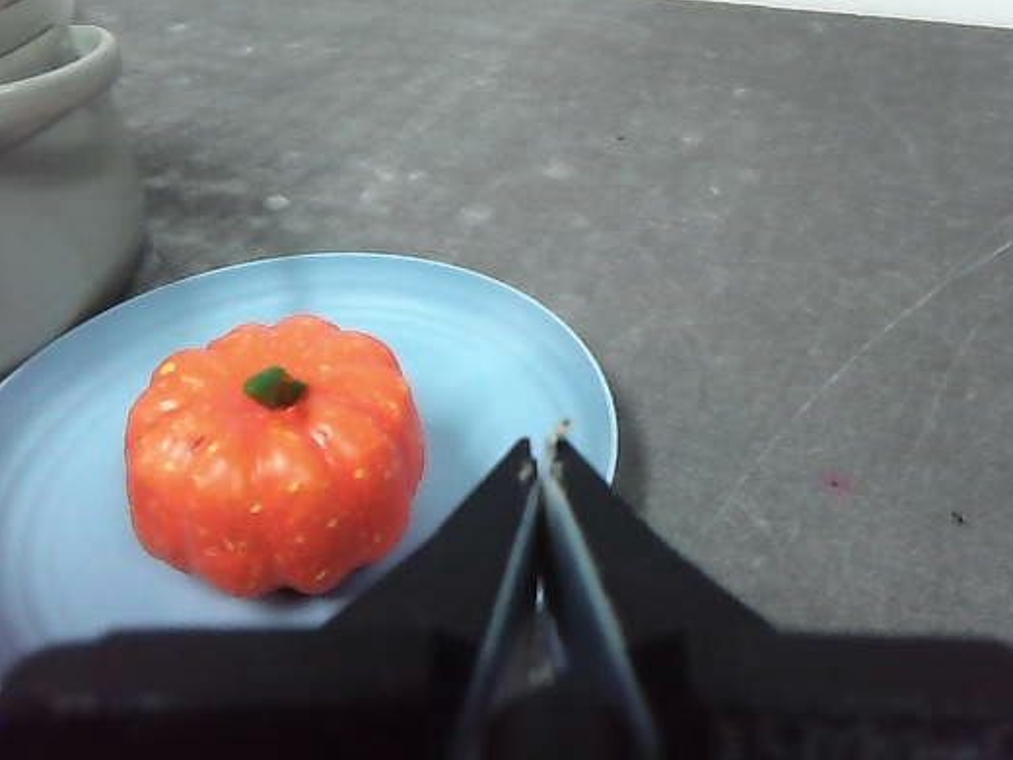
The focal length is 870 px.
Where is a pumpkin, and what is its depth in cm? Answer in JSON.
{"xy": [275, 438], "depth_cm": 22.3}
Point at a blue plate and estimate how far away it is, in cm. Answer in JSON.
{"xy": [32, 560], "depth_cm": 25.3}
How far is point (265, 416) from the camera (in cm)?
22.8
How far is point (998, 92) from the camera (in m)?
0.559
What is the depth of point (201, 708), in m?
0.051
